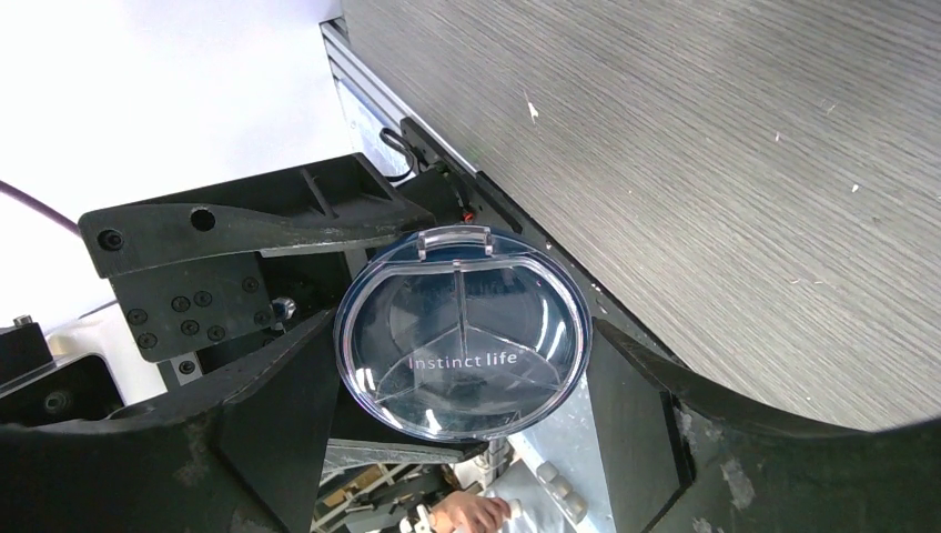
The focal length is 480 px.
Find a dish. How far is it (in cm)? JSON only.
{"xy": [461, 322], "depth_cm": 13.2}
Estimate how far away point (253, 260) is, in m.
0.189
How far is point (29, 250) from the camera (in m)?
0.566
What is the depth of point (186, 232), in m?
0.160
